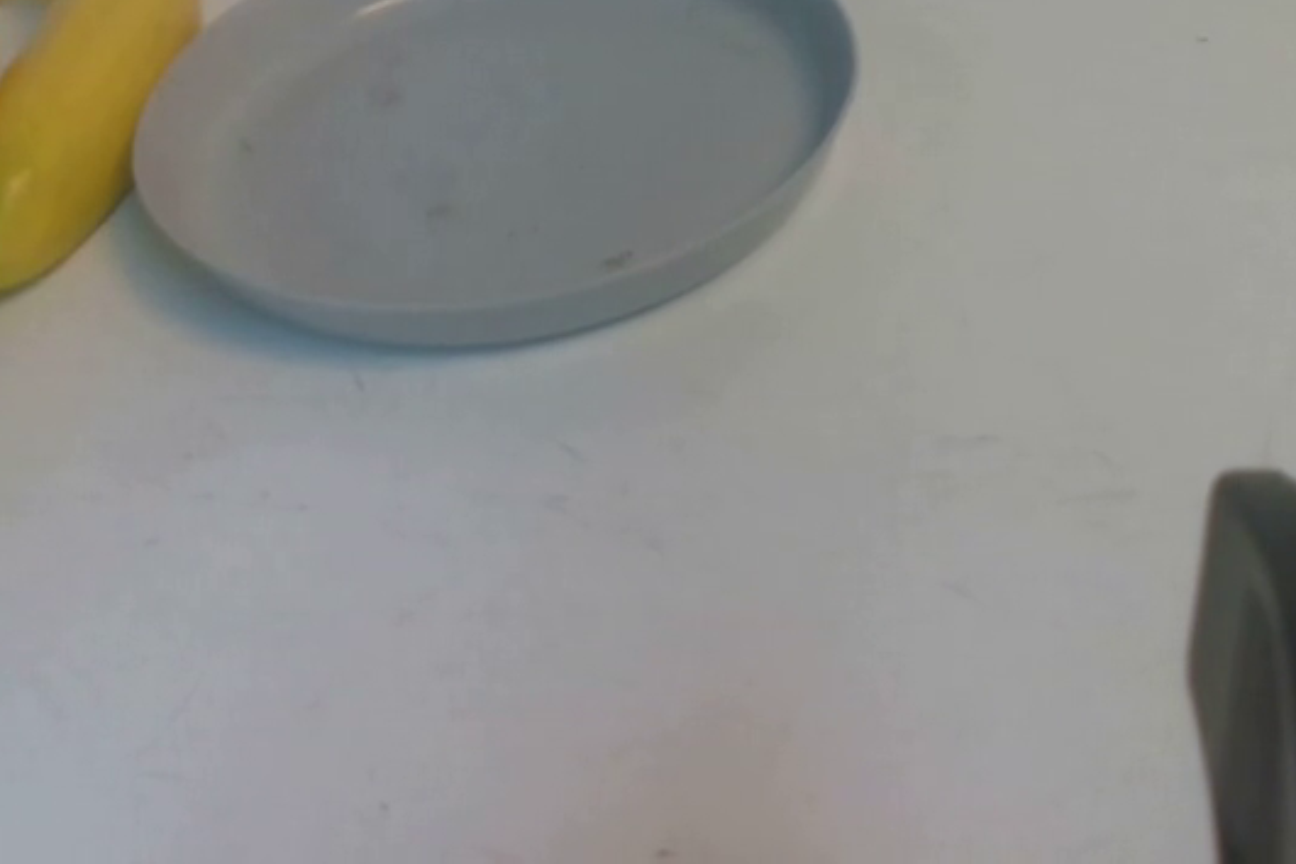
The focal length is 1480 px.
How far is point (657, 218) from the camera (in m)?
0.38
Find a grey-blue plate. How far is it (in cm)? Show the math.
Position in the image: (489, 120)
Endpoints: (135, 175), (852, 86)
Size in the image = √((852 − 135)² + (175 − 86)²) = 723 px
True size ≈ 19.0 cm
Distance from the camera = focal length × true size ÷ size in the image = 1480 × 19.0 ÷ 723 = 38.9 cm
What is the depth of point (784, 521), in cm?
30.4
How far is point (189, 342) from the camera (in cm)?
36.5
